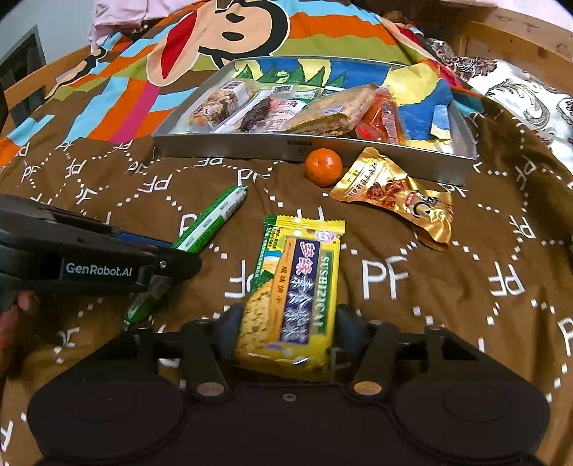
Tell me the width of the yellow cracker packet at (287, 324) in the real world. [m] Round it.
0.05 m
